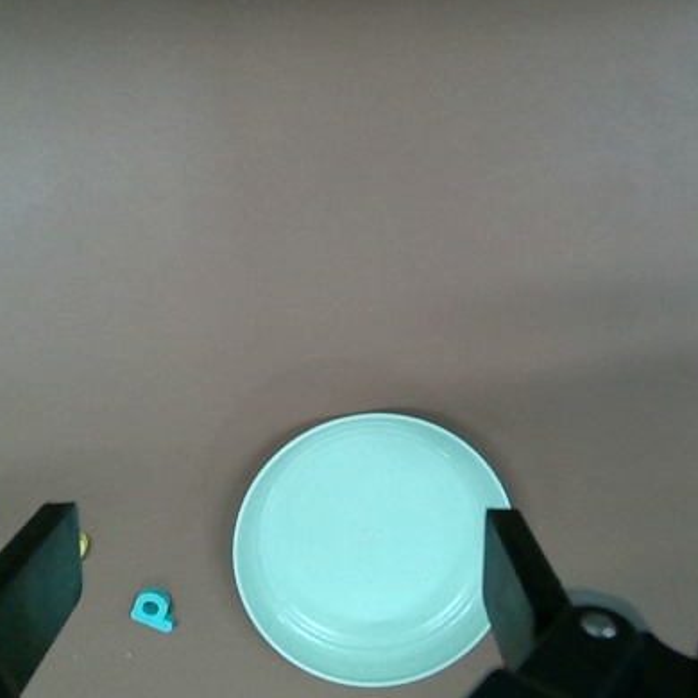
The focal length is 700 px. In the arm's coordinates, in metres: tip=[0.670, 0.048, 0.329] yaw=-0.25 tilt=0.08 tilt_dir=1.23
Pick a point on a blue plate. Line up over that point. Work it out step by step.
Blue plate: at (358, 532)
Where the gripper would land: (311, 338)
Error right in the picture ≈ 0.032 m
Error up in the picture ≈ -0.141 m
Picture right, in the arm's axes = (cos(yaw), sin(yaw)) = (cos(-0.25), sin(-0.25)) = (0.969, -0.247)
Picture up, in the arm's axes = (-sin(yaw), cos(yaw)) = (0.247, 0.969)
Move = error right × picture right + error up × picture up = 0.032 × (0.969, -0.247) + (-0.141) × (0.247, 0.969) = (-0.004, -0.145) m
New position = tip + move = (0.670, 0.048) + (-0.004, -0.145) = (0.666, -0.097) m
Length of the move = √((-0.004)² + (-0.145)²) = 0.145 m
Lined up already (within 0.02 m)? 0.145 ≥ 0.02, so no
